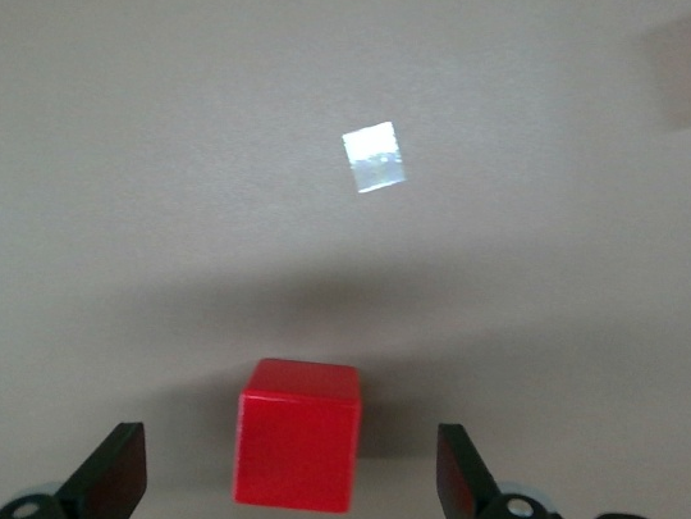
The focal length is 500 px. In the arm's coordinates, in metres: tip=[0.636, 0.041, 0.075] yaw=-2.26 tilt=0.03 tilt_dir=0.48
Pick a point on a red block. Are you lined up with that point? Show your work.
Red block: at (298, 415)
Going straight down, the gripper lands at: (301, 388)
Offset right in the picture ≈ -0.001 m
Offset up in the picture ≈ -0.008 m
Picture right, in the arm's axes = (cos(yaw), sin(yaw)) = (cos(-2.26), sin(-2.26)) = (-0.636, -0.772)
Picture up, in the arm's axes = (-sin(yaw), cos(yaw)) = (0.772, -0.636)
Move = offset right × picture right + offset up × picture up = -0.001 × (-0.636, -0.772) + (-0.008) × (0.772, -0.636) = (-0.006, 0.006) m
Target = tip + move = (0.636, 0.041) + (-0.006, 0.006) = (0.630, 0.047) m
Length of the move = √((-0.006)² + 0.006²) = 0.008 m
Lined up (within 0.02 m)? 0.008 < 0.02, so yes
